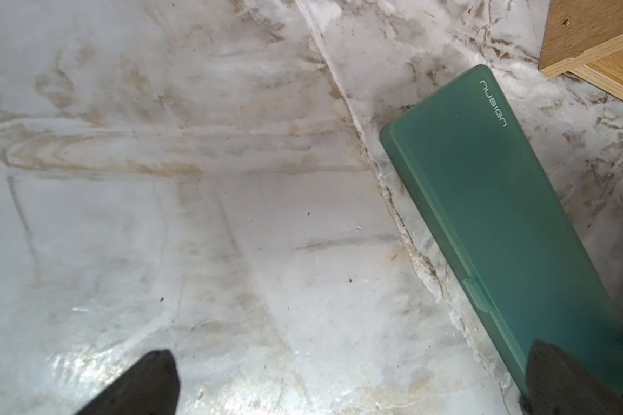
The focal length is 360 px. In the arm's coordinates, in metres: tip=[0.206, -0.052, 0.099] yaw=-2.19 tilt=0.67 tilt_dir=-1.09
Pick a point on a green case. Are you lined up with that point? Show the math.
Green case: pixel (465, 161)
Going straight down, the gripper lands at: (289, 290)
Error right in the image ≈ 0.086 m
Error up in the image ≈ 0.060 m
Image right, in the arm's axes = (cos(yaw), sin(yaw)) = (cos(-2.19), sin(-2.19)) = (-0.580, -0.814)
Image up, in the arm's axes = (-sin(yaw), cos(yaw)) = (0.814, -0.580)
Move = error right × image right + error up × image up = 0.086 × (-0.580, -0.814) + 0.060 × (0.814, -0.580) = (-0.001, -0.105) m
Goal = tip + move = (0.206, -0.052) + (-0.001, -0.105) = (0.205, -0.157) m
Distance to move = √((-0.001)² + (-0.105)²) = 0.105 m
Lined up (within 0.02 m)? 0.105 ≥ 0.02, so no
